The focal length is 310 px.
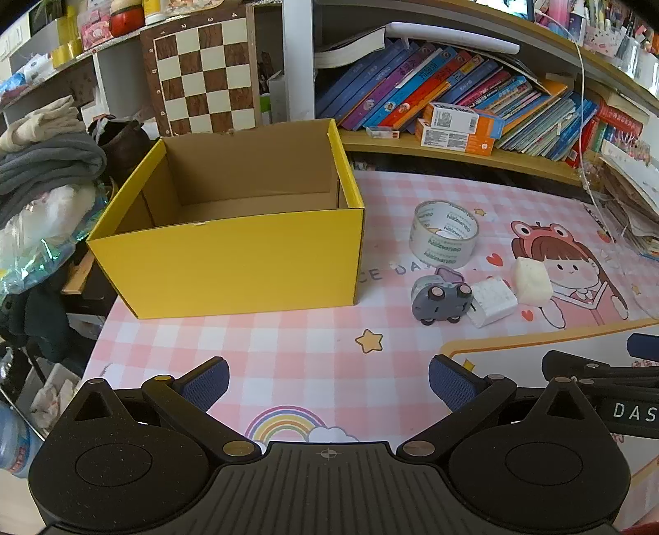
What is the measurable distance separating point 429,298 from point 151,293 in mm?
264

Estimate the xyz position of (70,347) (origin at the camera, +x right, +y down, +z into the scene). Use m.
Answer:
(-0.351, 0.086, 0.299)

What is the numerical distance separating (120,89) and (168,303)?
0.56 meters

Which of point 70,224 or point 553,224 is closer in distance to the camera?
point 70,224

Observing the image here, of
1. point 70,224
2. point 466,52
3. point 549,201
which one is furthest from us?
point 549,201

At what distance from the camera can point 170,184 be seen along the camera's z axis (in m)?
0.38

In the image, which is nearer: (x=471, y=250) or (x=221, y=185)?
(x=471, y=250)

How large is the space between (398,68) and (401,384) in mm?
512

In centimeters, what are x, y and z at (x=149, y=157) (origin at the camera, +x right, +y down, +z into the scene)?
(-22.2, -15.6, 30.6)

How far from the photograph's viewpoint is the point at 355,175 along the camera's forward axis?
49.0 centimetres

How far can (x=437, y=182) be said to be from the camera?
48.8 centimetres

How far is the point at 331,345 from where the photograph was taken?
11.02 inches

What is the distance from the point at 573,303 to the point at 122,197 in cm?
55.2

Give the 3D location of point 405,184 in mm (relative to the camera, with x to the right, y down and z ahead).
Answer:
(125, -166, 477)

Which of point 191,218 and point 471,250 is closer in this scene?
point 471,250

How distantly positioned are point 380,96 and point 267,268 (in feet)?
1.39

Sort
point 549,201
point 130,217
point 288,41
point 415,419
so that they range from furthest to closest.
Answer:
point 549,201
point 288,41
point 130,217
point 415,419

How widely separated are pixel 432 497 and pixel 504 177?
826 mm

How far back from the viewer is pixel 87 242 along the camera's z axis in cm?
20.3

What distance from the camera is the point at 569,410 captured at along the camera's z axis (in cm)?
6.6

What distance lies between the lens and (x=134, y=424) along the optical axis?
0.198 ft

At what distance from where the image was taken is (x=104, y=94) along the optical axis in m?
0.41

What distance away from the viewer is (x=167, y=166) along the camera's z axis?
1.182 ft
